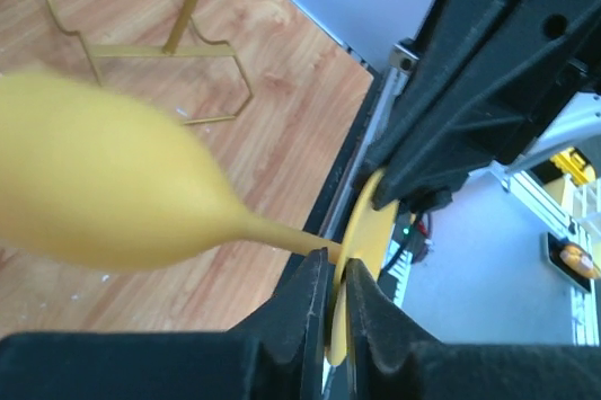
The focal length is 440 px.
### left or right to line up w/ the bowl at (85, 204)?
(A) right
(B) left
(B)

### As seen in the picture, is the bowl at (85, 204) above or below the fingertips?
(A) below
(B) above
(B)

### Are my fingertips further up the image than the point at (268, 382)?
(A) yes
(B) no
(A)

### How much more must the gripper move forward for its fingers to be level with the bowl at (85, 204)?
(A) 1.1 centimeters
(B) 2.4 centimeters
(A)

